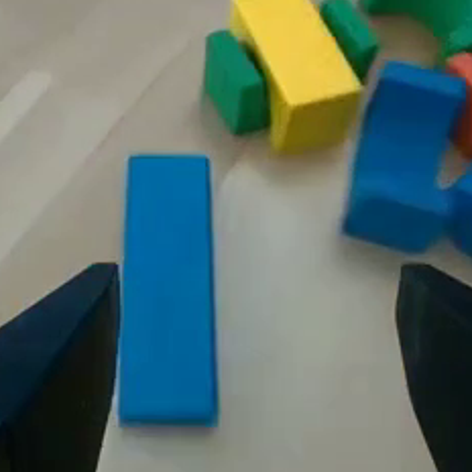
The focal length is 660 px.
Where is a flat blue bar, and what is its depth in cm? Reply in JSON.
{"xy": [171, 287], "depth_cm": 20.8}
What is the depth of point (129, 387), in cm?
19.1
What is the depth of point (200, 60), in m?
0.28
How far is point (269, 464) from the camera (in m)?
0.20
